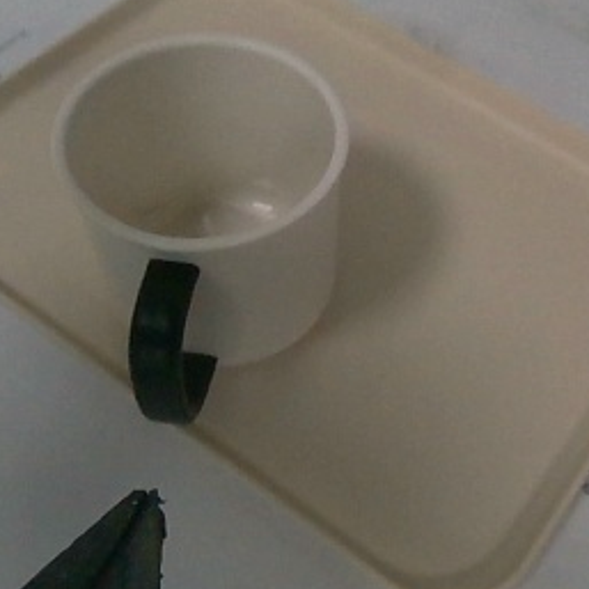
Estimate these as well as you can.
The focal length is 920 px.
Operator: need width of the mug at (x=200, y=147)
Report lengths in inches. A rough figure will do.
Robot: 3 inches.
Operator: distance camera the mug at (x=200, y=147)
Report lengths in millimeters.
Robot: 363 millimeters.
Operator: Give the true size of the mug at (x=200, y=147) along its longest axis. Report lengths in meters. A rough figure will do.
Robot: 0.12 meters.
